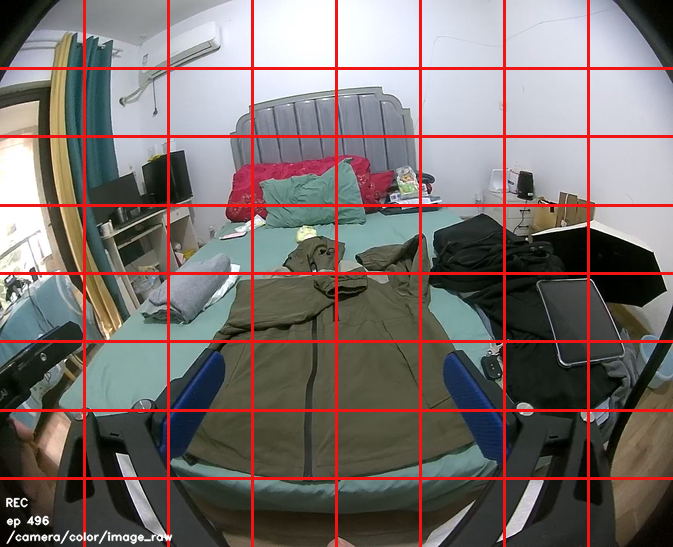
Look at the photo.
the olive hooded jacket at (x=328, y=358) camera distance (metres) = 0.49
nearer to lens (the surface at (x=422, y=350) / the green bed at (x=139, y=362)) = surface at (x=422, y=350)
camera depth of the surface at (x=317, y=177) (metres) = 1.48
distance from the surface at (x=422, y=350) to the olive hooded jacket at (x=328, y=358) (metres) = 0.18
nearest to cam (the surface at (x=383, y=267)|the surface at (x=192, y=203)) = surface at (x=383, y=267)
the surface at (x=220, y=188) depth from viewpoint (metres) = 2.00
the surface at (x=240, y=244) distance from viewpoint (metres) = 1.30
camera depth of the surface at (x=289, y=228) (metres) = 1.43
